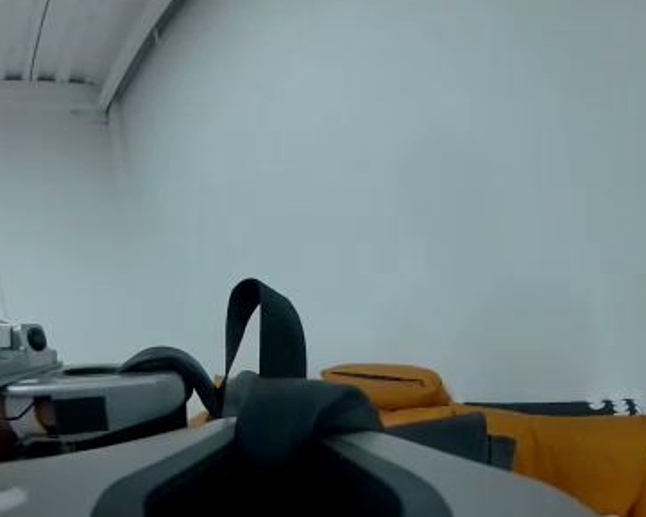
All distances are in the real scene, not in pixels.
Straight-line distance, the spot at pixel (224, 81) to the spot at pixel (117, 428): 1.389 metres.
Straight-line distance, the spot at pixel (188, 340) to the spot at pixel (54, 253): 1.115 metres.
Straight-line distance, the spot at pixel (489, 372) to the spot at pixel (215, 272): 1.161 metres.
